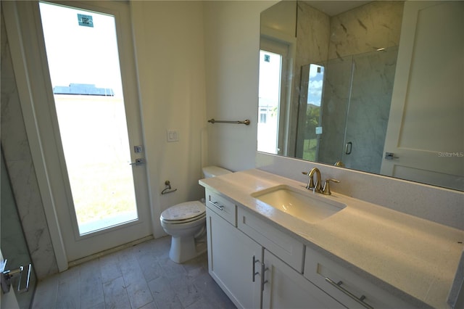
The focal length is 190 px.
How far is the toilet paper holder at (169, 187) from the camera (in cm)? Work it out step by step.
Opposite edges: (162, 190), (177, 190)
Real span: about 16.3 cm
Span in pixels = 177 - 162 = 15 px
Depth = focal length * real span / span in pixels = 190 * 16.3 / 15 = 206.5 cm
